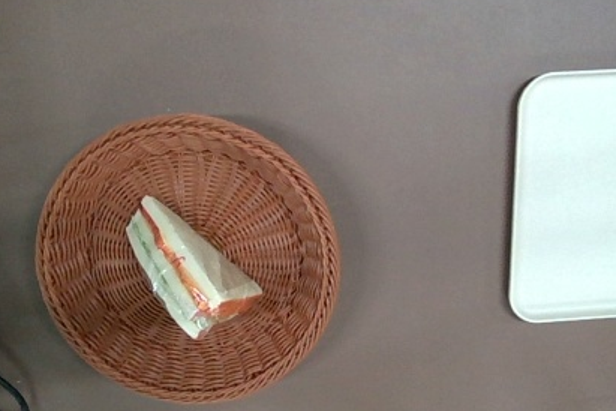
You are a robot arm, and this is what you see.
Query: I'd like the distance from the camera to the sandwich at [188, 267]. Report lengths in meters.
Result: 0.516
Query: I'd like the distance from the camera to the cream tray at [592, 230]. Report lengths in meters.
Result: 0.616
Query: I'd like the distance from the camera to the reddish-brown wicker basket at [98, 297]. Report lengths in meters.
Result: 0.606
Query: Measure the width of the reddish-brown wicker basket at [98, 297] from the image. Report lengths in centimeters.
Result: 29.1
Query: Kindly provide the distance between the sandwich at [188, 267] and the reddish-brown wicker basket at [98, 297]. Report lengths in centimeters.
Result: 14.9
